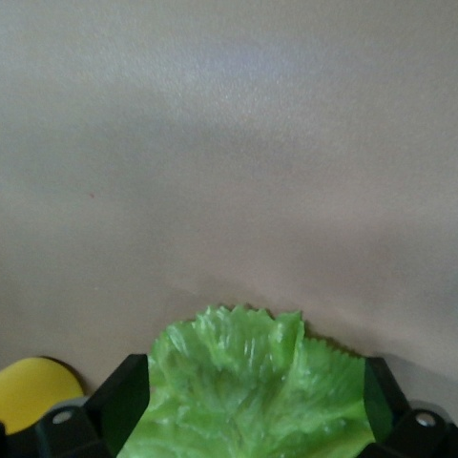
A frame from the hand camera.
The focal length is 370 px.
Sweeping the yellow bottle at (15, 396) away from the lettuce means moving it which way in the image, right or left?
left
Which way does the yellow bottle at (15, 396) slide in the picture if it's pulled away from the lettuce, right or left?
left
